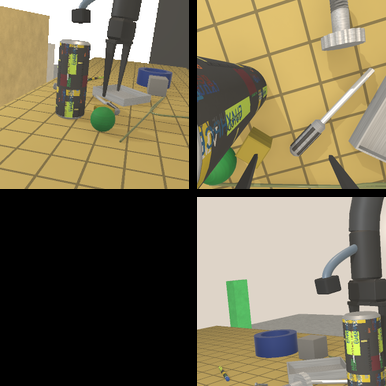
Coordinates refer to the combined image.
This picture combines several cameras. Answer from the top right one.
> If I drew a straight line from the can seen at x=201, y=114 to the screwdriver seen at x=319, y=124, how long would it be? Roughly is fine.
133 millimeters
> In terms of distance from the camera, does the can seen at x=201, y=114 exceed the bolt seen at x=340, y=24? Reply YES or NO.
NO
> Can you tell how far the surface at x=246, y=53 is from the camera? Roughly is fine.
156 millimeters
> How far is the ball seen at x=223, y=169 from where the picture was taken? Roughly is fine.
137 millimeters
